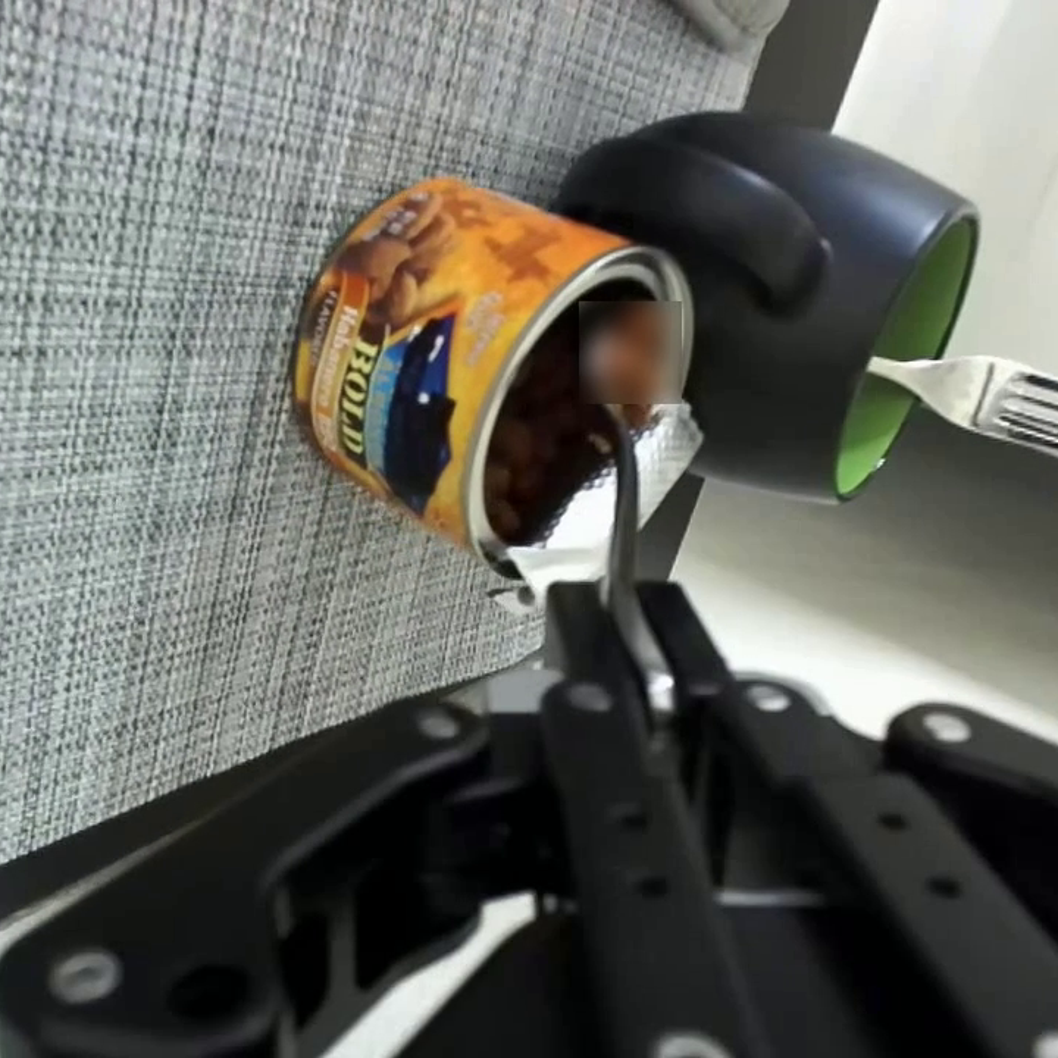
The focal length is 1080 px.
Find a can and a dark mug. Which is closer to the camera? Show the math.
Can: at (462, 269), depth ≈ 22.5 cm
Dark mug: at (814, 237), depth ≈ 26.0 cm
Comparison: 22.5 < 26.0
Closer: can
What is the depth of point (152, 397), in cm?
23.3
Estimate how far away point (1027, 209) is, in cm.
54.4
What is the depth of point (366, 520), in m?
0.318
